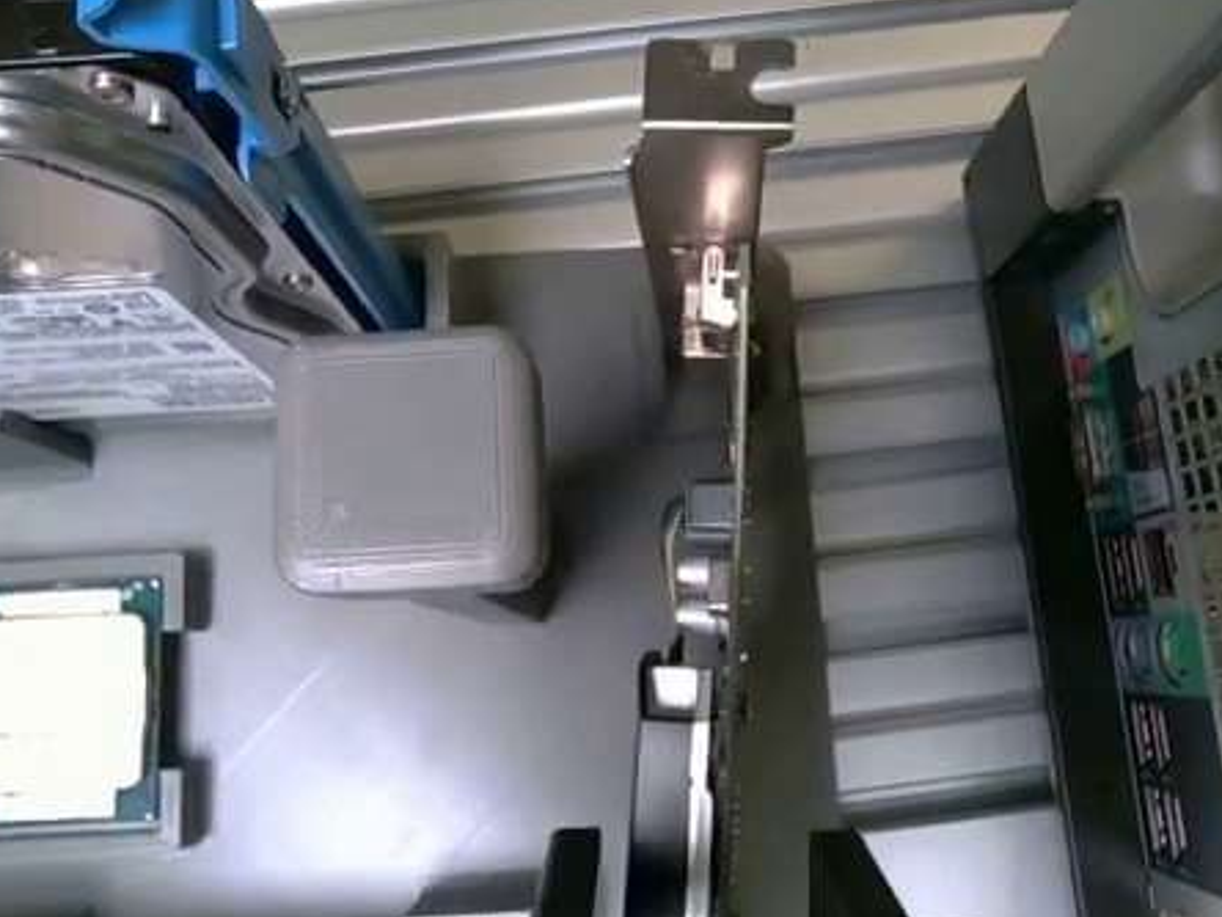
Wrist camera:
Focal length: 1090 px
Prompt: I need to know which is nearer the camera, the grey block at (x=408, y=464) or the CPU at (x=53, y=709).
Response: grey block

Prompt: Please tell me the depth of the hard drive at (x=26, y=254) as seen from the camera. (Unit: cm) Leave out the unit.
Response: 14.7

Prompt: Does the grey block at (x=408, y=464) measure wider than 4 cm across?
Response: no

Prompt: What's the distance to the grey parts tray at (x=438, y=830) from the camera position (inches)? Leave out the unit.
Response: 9.5

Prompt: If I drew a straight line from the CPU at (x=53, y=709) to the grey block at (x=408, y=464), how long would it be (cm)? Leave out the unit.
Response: 16.5

